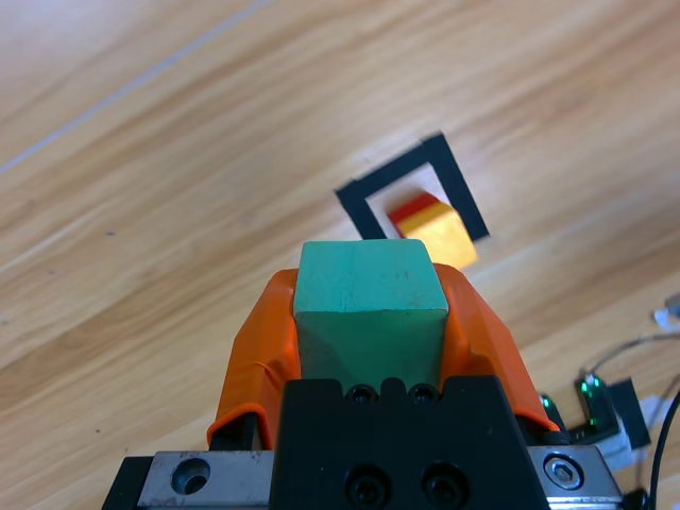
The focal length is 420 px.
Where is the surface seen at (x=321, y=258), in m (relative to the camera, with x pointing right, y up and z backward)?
(-0.006, 0.000, -0.134)

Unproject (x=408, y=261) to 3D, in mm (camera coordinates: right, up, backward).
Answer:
(22, -1, -131)

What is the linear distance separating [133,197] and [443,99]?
0.273 meters

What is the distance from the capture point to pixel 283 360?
0.328 feet

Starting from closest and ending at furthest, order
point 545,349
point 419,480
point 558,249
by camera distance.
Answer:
point 419,480, point 558,249, point 545,349

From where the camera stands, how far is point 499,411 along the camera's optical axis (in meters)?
0.073

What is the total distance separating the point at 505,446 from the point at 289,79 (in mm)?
325

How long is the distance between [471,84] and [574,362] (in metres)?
0.283

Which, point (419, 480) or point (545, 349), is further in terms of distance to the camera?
point (545, 349)

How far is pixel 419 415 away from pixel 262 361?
1.60 inches

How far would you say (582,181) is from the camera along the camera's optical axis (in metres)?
0.360

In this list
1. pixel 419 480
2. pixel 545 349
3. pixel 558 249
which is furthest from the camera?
pixel 545 349

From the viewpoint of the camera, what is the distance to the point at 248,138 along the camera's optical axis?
13.58 inches

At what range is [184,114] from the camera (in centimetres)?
33.9

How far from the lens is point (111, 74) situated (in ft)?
1.081

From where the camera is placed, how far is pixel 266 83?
334 millimetres

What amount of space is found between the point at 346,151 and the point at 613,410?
0.362 metres

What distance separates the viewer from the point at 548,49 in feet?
1.088

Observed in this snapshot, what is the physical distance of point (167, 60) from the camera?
328 mm

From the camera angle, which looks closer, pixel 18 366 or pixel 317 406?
pixel 317 406

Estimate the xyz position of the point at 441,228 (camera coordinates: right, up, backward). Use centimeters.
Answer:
(7.0, 2.0, -28.7)

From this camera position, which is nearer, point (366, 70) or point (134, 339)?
point (366, 70)

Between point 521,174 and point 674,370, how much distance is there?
261mm
